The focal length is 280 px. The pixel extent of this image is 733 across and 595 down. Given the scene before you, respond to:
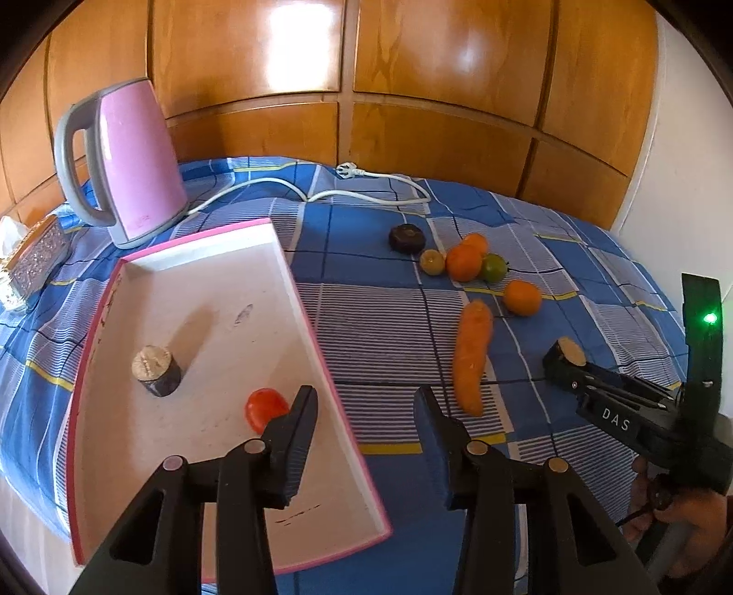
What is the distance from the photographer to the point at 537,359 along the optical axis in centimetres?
20.8

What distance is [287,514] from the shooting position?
11.8 cm

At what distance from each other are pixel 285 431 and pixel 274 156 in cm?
49.8

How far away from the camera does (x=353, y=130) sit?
413mm

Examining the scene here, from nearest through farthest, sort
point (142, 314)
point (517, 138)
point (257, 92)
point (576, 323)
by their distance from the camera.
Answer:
point (142, 314)
point (576, 323)
point (257, 92)
point (517, 138)

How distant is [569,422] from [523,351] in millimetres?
75

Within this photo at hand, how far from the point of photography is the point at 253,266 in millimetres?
253

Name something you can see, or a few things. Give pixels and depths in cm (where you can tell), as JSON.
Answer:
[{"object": "red tomato", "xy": [263, 409], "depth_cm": 13.9}, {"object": "pink-edged white tray", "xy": [259, 336], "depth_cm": 20.0}, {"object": "glittery tissue box", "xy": [36, 256]}, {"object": "carrot", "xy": [472, 357], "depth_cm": 18.2}, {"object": "pink kettle", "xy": [133, 160]}]

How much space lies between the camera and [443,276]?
0.280 metres

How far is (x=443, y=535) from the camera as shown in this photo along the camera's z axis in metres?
0.116

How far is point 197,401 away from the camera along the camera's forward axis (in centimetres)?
15.7

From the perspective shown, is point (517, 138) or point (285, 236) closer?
point (285, 236)

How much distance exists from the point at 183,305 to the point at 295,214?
174 mm

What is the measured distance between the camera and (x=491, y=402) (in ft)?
0.581

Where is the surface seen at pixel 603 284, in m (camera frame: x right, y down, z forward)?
(0.367, -0.052, 0.312)

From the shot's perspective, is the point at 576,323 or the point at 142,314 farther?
the point at 576,323

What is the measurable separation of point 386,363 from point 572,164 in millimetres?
636

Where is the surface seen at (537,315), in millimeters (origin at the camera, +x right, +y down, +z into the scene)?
(177, -4, 249)
